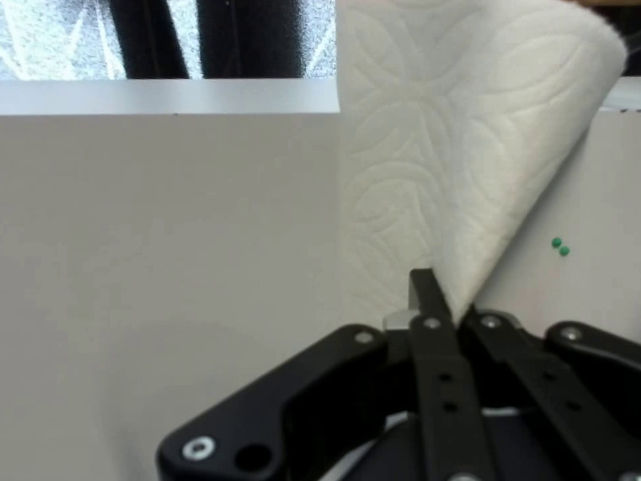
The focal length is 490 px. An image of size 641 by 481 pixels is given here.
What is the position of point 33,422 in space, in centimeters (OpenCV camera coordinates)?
(-13.5, 8.6, 23.8)

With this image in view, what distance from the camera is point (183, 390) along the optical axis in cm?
22.9

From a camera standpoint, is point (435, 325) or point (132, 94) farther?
point (132, 94)

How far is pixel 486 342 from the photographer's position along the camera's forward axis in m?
0.12

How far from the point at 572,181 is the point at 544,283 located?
0.04 meters

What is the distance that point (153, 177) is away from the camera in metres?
0.19

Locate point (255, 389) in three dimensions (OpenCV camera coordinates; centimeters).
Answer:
(-1.3, 3.1, 10.2)

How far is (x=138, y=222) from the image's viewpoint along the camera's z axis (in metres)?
0.20

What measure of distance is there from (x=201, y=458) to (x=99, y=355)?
0.16 metres

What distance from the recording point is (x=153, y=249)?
199 mm

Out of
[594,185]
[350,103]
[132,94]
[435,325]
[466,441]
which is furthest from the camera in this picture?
[132,94]

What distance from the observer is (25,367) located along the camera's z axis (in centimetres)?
22.5

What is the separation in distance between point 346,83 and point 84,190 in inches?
4.22

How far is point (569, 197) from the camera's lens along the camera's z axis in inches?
7.33

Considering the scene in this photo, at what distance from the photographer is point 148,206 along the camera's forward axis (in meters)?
0.19

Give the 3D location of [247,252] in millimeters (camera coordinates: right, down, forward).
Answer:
(-29, 5, 199)

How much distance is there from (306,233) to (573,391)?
12.1cm

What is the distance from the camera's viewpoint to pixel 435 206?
15.7 cm

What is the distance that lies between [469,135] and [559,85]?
1.04 inches

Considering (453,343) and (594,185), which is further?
(594,185)

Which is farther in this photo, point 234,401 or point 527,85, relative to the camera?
point 527,85

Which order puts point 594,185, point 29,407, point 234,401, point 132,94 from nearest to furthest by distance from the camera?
point 234,401 < point 594,185 < point 132,94 < point 29,407

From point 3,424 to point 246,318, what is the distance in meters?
0.13
